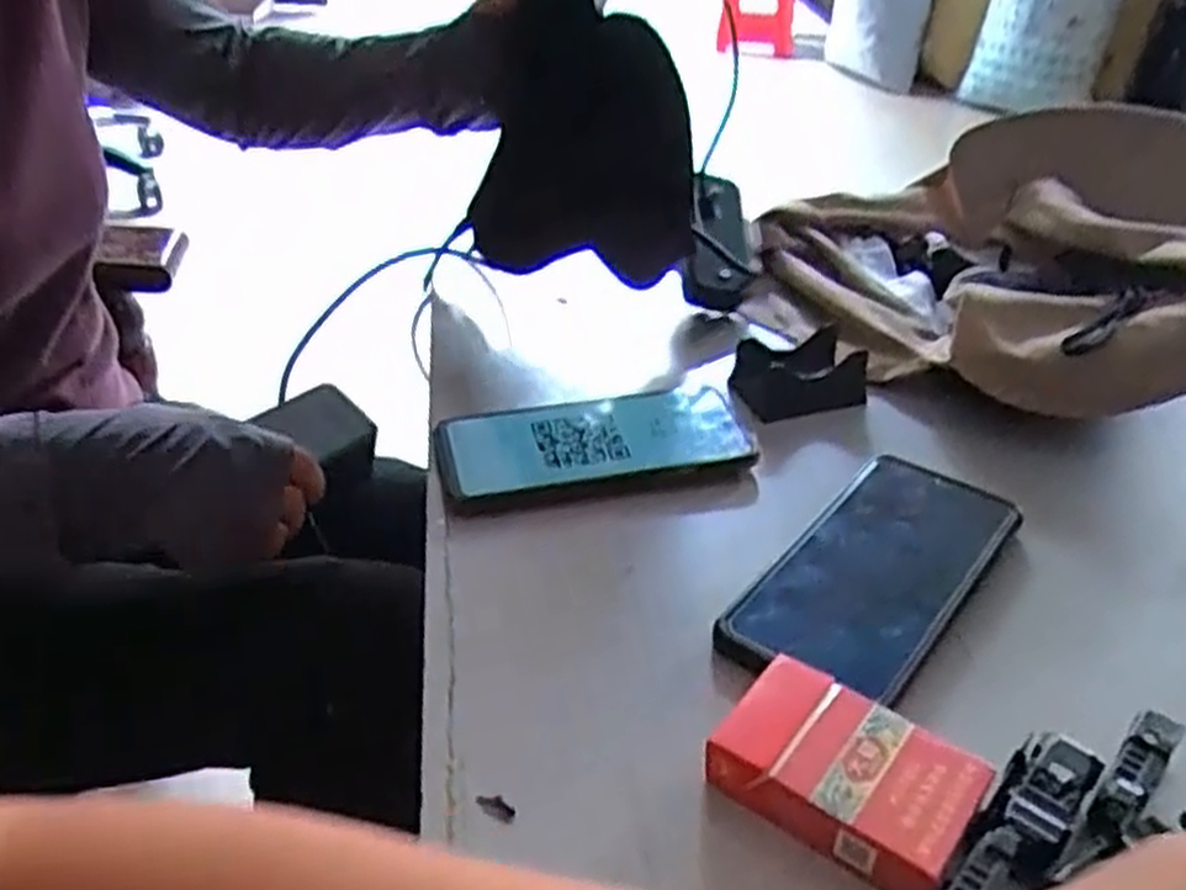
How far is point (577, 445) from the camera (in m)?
0.530
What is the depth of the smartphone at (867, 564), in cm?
45.6
